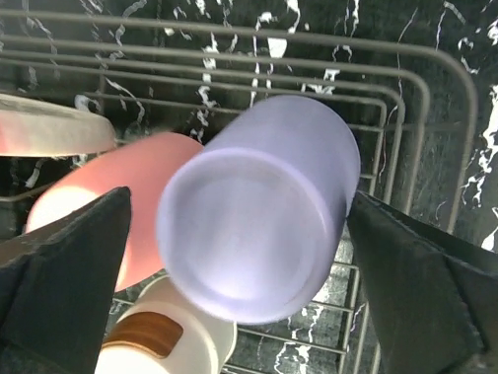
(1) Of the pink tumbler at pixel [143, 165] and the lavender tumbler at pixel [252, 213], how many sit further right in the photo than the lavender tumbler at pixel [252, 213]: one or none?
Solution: None.
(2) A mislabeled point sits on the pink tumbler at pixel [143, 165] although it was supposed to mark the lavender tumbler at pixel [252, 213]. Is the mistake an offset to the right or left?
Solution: Left.
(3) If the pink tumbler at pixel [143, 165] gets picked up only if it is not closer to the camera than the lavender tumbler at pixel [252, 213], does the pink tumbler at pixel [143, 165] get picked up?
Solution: Yes.
